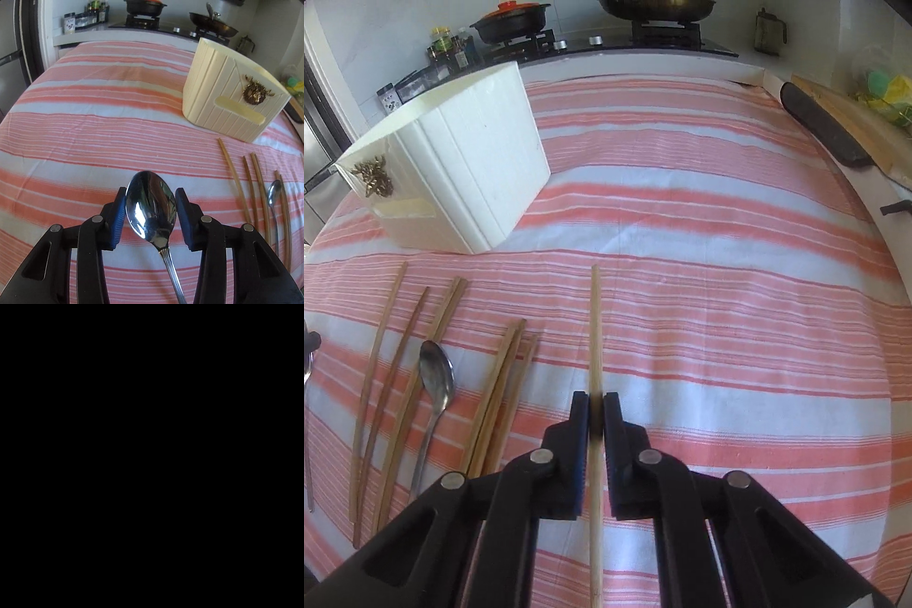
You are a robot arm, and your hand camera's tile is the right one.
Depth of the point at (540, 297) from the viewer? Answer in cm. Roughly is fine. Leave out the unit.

18

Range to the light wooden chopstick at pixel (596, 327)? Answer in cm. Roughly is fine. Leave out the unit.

14

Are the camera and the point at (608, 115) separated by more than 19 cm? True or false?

true

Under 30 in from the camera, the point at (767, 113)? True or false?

true

